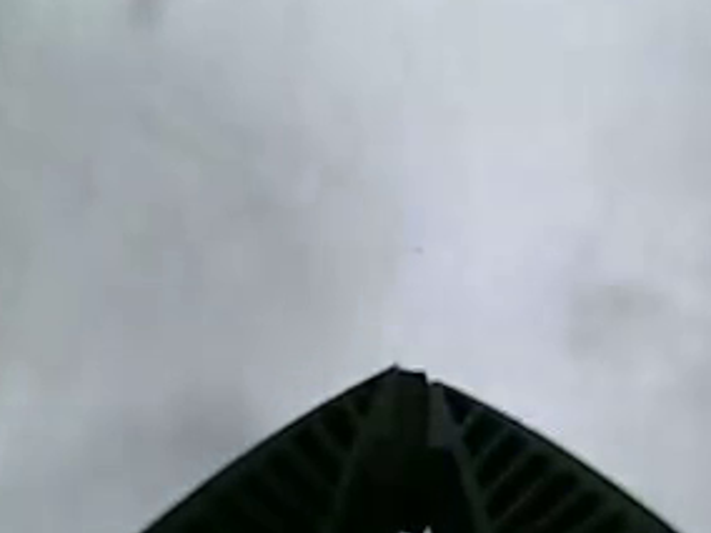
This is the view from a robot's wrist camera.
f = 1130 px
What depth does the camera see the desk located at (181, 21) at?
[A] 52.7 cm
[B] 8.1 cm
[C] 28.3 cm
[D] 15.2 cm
D

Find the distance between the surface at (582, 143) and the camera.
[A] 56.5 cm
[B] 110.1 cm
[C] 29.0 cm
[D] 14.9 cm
D

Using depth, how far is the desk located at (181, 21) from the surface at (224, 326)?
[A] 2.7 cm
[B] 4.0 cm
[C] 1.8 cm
B

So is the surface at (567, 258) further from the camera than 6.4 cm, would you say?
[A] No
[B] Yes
B

